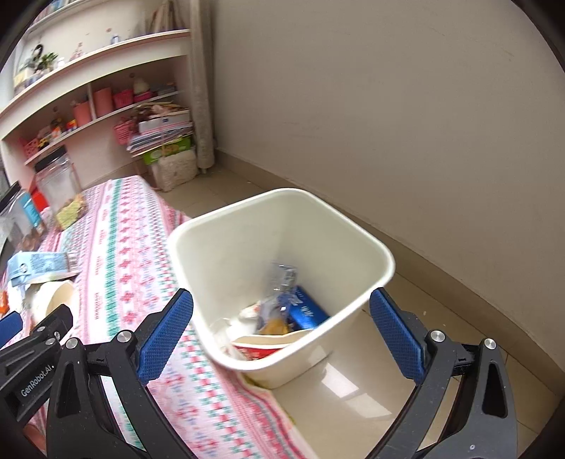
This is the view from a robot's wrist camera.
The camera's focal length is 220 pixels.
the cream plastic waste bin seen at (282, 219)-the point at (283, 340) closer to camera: point at (283, 340)
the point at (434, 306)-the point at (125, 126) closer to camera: point at (434, 306)
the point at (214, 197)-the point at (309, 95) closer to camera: point at (309, 95)
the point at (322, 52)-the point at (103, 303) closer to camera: point at (103, 303)
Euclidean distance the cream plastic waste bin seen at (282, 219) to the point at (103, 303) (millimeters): 297
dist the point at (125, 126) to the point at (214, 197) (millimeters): 663
